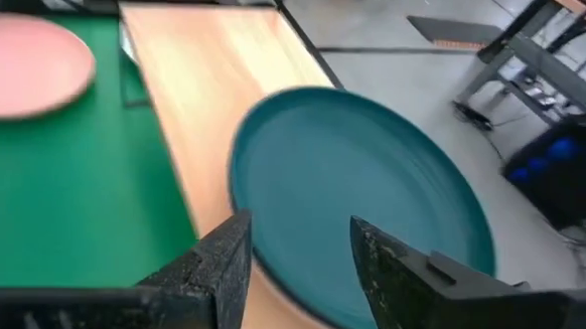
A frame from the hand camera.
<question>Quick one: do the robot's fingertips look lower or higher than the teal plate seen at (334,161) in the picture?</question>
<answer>lower</answer>
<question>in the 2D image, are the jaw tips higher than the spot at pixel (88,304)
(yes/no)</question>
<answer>yes</answer>
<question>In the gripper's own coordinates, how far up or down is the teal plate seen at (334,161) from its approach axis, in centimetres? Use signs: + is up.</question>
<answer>-3.3</answer>
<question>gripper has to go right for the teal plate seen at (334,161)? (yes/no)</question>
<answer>yes</answer>
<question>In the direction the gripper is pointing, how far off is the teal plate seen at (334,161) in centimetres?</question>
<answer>14.9</answer>
